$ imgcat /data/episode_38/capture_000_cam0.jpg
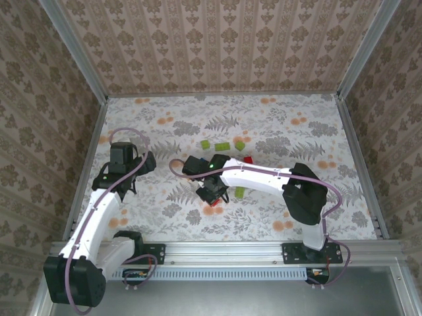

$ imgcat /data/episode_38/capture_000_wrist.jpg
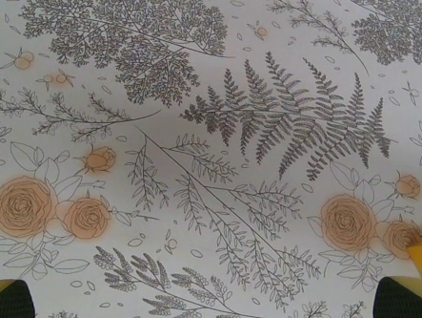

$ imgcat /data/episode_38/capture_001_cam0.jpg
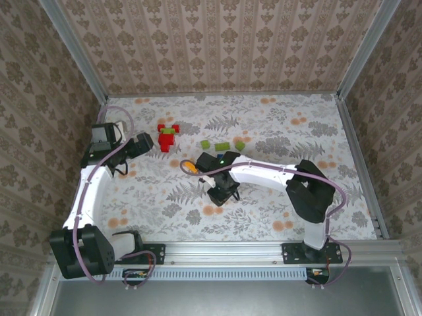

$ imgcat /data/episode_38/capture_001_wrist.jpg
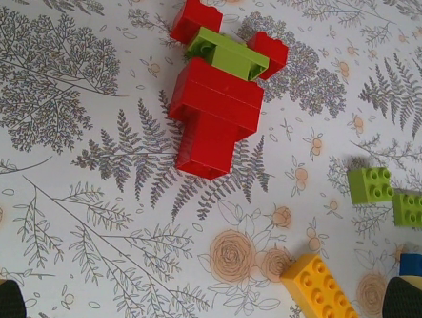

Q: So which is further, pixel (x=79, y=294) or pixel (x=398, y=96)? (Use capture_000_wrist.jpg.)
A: Out of pixel (x=79, y=294) and pixel (x=398, y=96), the one further from the camera is pixel (x=398, y=96).
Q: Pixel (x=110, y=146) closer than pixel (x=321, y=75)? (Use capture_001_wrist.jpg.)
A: yes
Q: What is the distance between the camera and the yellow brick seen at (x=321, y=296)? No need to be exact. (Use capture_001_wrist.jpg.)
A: The depth of the yellow brick seen at (x=321, y=296) is 0.29 metres.
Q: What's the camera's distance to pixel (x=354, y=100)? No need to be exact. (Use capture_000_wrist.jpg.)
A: Along the camera's viewing axis, pixel (x=354, y=100) is 0.29 metres out.
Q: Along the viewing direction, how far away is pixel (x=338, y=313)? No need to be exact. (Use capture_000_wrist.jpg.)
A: Relative to the camera, pixel (x=338, y=313) sits at a depth of 0.24 metres.
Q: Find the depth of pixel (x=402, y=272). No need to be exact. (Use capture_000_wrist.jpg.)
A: The z-distance from the camera to pixel (x=402, y=272) is 0.26 metres.
